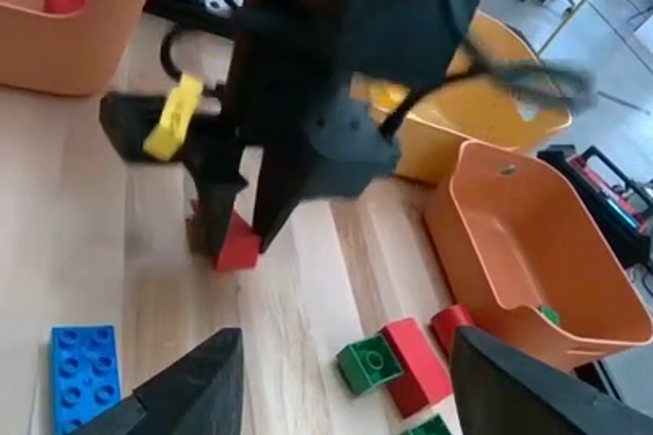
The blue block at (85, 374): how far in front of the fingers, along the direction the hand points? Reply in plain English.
The blue block at (85, 374) lies ahead of the gripper tips, along the gripper axis, by 0.136 meters.
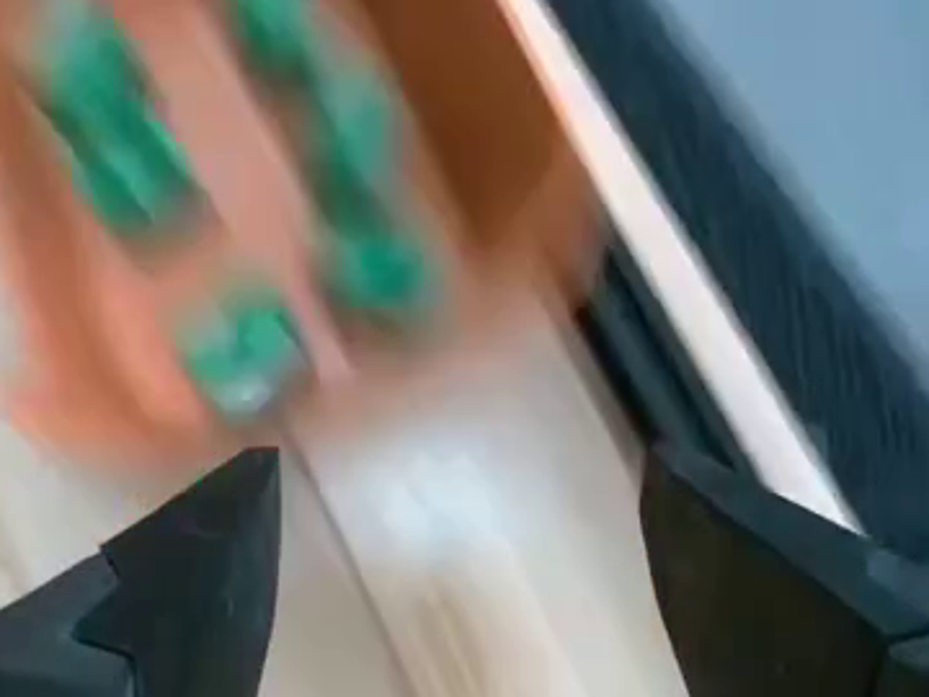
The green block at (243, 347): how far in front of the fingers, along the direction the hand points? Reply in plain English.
The green block at (243, 347) lies ahead of the gripper tips, along the gripper axis, by 0.133 meters.
